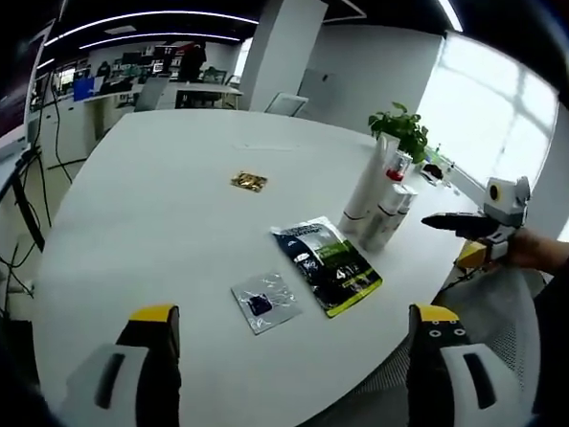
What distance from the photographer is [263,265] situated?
25.8 cm

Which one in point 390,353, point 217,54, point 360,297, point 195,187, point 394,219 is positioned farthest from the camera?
point 217,54

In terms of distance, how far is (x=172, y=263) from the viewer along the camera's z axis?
221 millimetres

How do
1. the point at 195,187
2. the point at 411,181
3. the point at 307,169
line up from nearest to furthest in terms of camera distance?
the point at 195,187, the point at 307,169, the point at 411,181

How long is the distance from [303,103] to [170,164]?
131.6 centimetres

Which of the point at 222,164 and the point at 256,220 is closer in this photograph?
the point at 256,220

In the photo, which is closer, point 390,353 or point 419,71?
point 390,353

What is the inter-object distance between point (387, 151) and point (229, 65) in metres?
5.880

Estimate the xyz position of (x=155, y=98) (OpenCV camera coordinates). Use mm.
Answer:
(-1214, -1071, 1370)

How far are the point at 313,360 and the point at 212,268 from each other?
160 millimetres

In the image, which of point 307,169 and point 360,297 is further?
point 307,169

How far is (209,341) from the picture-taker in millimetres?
162

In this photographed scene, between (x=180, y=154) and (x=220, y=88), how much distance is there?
2.528 metres

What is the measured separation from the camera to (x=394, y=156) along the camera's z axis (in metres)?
0.294

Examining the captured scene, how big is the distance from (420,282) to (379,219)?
0.151 m

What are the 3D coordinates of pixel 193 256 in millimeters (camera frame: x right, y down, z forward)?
(-117, 54, 239)

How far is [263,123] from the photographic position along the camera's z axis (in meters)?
0.857

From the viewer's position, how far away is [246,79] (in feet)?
8.340

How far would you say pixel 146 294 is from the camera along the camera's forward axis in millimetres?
176

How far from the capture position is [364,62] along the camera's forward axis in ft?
7.535

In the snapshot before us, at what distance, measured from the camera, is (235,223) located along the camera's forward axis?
0.308 metres

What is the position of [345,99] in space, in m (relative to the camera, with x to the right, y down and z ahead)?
(0.939, -1.819, 2.731)

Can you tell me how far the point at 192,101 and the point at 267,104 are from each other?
1260 millimetres
